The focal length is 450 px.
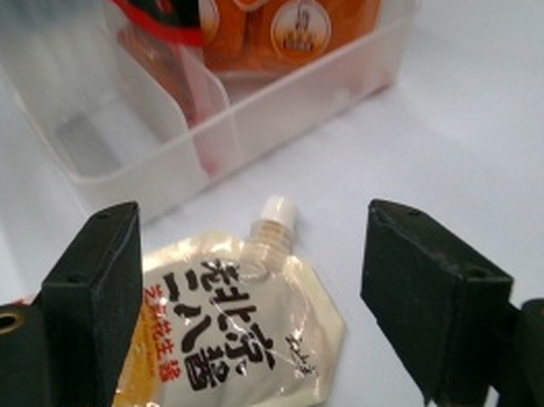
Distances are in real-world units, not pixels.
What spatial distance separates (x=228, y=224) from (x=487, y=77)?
0.638ft

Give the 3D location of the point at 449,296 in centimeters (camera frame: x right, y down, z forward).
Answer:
(2.8, 1.5, 7.5)

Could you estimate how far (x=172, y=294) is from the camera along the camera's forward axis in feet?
0.647

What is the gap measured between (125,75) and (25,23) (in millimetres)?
67

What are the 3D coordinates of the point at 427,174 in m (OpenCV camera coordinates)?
(0.082, -0.016, 0.254)

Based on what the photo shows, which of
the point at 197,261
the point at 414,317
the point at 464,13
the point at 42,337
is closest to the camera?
the point at 42,337

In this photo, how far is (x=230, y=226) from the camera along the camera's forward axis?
0.784ft

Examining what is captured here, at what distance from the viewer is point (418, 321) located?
3.30 inches

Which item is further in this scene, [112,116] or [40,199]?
[112,116]

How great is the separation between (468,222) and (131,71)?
19.7 cm

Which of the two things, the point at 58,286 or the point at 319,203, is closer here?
the point at 58,286

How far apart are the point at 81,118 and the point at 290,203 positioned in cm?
17.5

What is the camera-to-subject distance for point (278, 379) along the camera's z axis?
176mm

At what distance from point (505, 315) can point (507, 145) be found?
0.218 meters

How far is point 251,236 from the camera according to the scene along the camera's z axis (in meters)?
0.218

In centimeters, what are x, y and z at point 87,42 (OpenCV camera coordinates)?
(-12.3, -10.8, 28.6)

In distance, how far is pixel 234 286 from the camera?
0.200 meters

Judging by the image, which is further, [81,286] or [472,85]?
[472,85]

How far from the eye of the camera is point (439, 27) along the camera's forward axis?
0.344m

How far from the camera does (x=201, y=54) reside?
0.210 m

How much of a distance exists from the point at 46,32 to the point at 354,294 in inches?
9.43

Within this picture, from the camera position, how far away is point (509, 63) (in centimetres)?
31.2

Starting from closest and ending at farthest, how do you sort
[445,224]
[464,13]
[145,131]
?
1. [445,224]
2. [145,131]
3. [464,13]
